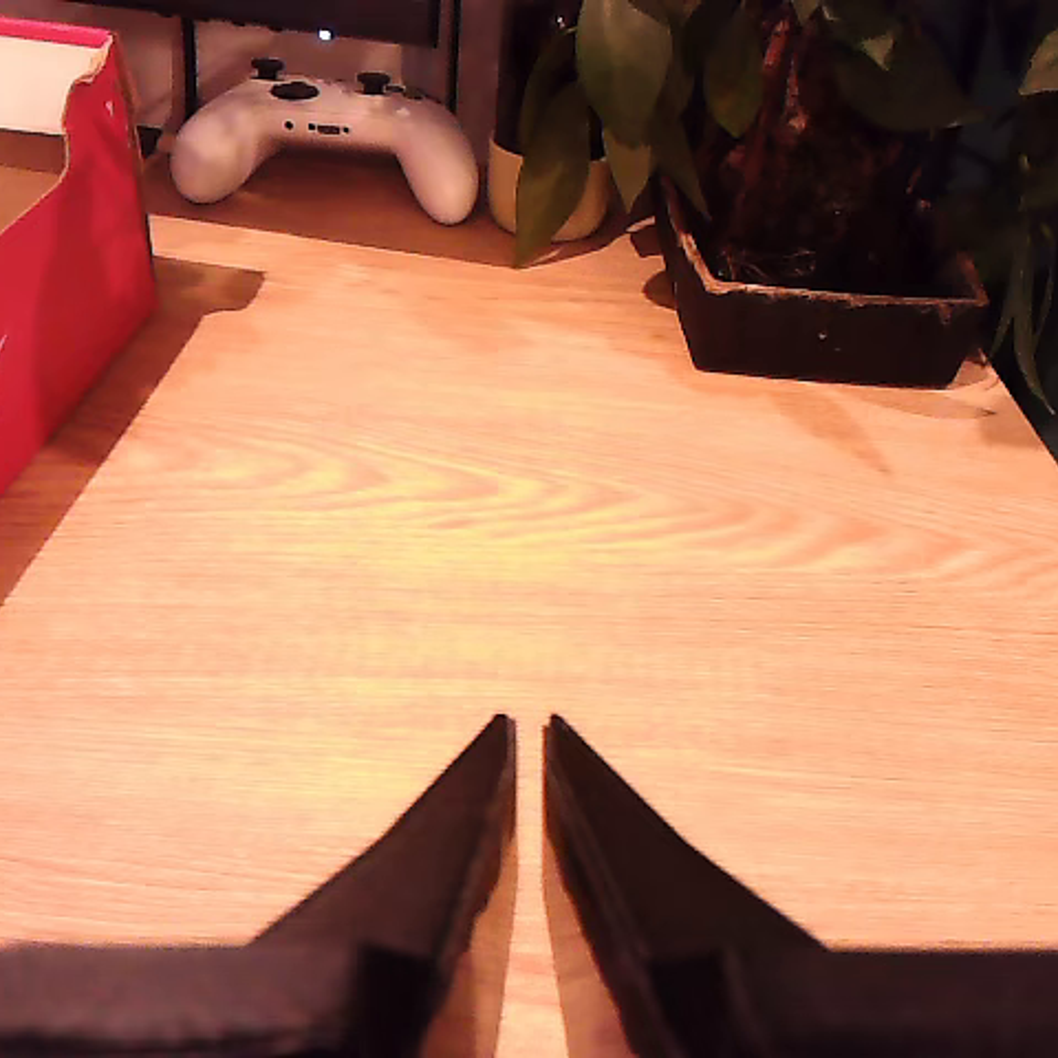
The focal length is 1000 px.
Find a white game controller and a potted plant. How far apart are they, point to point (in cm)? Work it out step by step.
White game controller: at (265, 115), depth ≈ 52.3 cm
Potted plant: at (794, 126), depth ≈ 44.3 cm
Offset across the image ≈ 25.5 cm
Depth offset = 52.3 - 44.3 = 8.0 cm
Distance = √(offset across the image² + depth offset²) = √(25.5² + 8.0²) = 26.7 cm
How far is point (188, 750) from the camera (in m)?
0.261
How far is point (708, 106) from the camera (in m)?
0.411
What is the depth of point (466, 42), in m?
0.541
